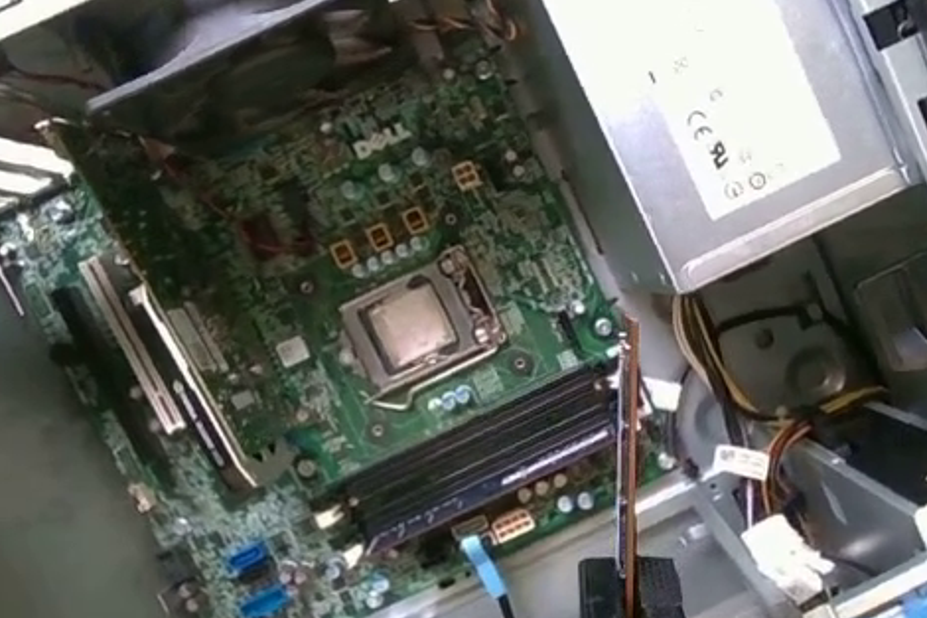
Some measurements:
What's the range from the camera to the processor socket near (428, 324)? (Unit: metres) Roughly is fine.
~0.37 metres

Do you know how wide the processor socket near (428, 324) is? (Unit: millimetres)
~69 millimetres

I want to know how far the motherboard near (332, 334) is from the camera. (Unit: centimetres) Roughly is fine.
~37 centimetres

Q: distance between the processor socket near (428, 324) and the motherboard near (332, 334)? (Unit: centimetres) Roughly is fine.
~5 centimetres

